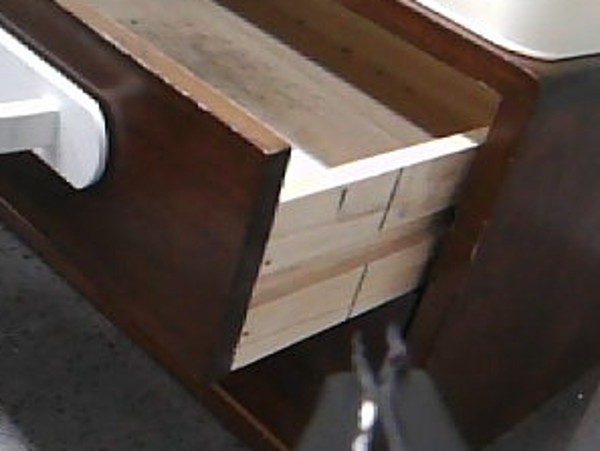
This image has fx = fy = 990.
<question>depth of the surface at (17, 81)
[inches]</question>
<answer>Approximately 12 in</answer>
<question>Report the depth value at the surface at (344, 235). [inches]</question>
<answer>Approximately 12 in</answer>
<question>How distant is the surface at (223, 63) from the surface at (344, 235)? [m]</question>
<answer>Approximately 0.19 m</answer>
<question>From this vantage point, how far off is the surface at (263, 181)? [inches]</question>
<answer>Approximately 10 in</answer>
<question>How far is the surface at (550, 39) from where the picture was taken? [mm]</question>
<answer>Approximately 323 mm</answer>
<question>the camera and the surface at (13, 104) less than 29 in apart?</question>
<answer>Yes</answer>
